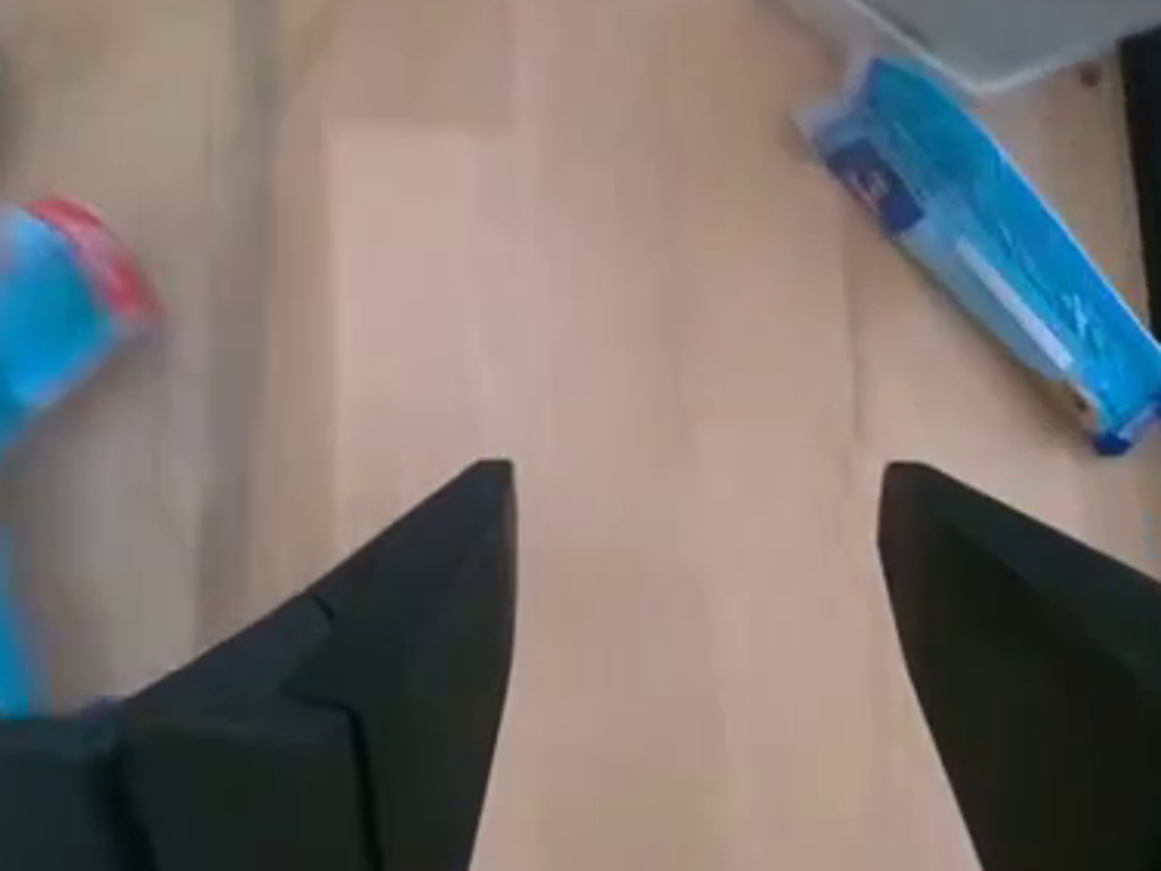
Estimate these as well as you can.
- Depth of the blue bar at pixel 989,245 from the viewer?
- 0.266 m
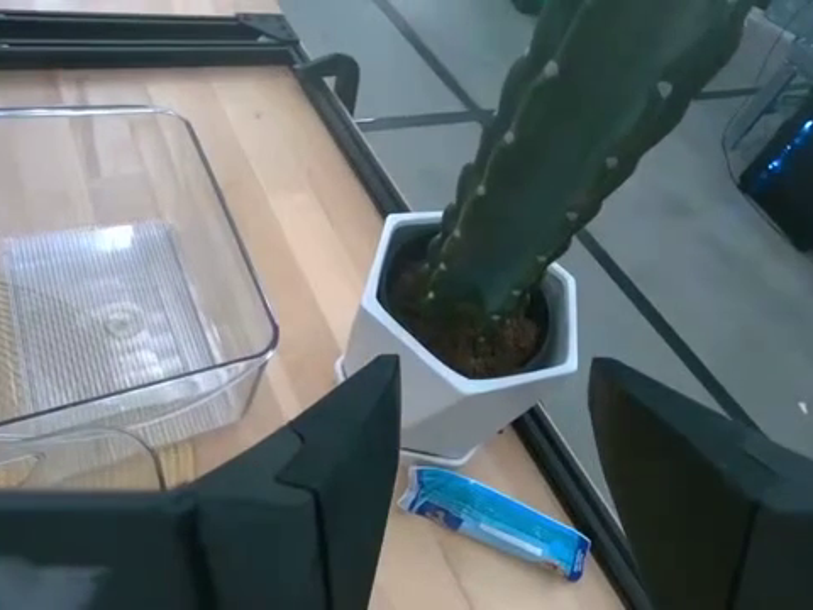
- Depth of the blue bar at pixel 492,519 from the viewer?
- 0.362 m
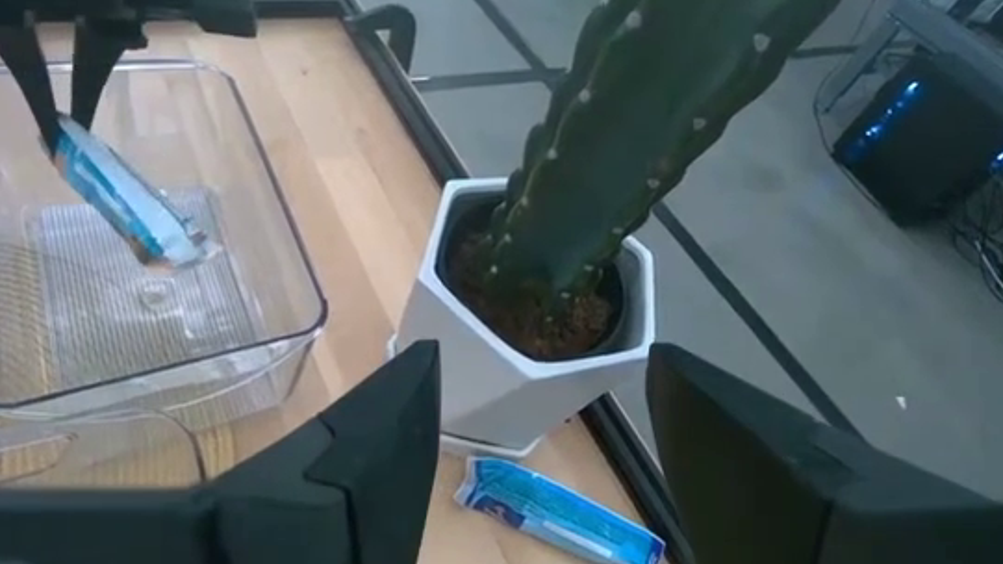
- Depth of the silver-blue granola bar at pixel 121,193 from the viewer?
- 0.299 m
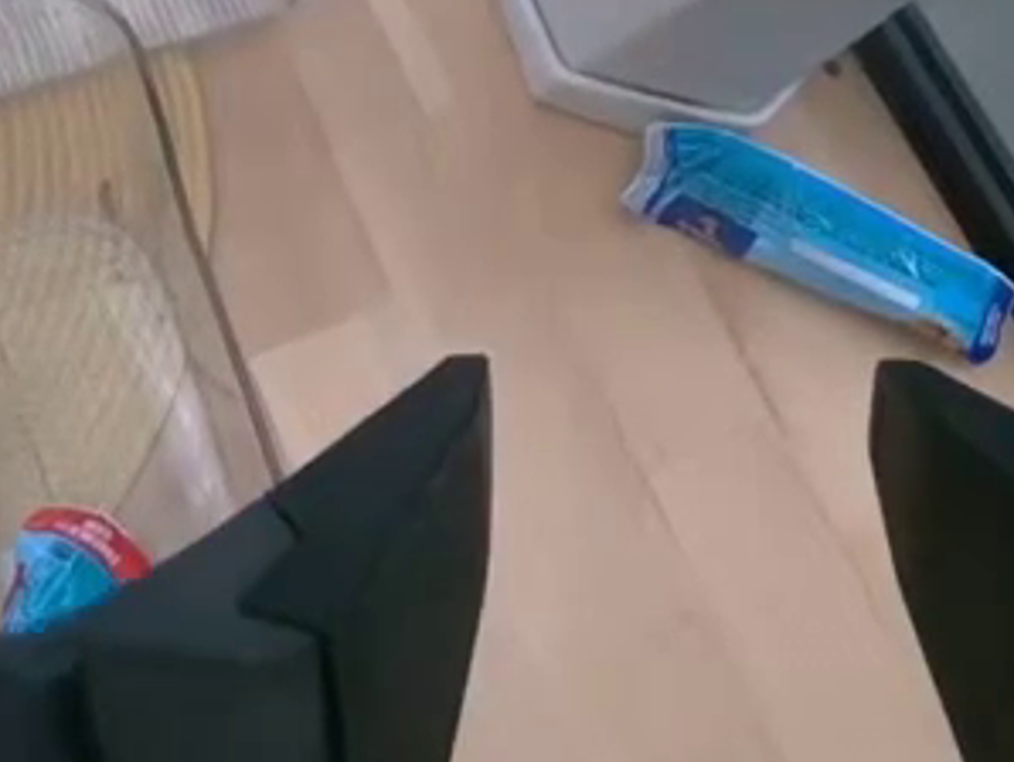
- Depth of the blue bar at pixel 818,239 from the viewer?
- 0.349 m
